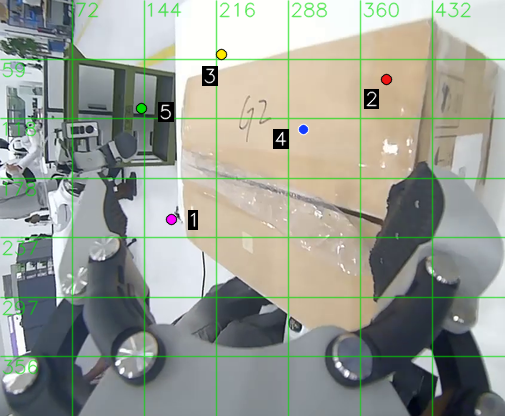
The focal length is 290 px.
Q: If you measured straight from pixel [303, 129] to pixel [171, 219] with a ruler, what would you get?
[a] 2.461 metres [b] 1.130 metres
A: [a]
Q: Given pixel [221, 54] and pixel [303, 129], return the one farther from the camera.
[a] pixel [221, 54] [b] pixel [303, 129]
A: [a]
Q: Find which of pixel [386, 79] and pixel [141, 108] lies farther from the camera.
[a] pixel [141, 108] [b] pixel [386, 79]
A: [a]
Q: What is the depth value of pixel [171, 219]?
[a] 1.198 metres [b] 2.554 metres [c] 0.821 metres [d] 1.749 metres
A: [b]
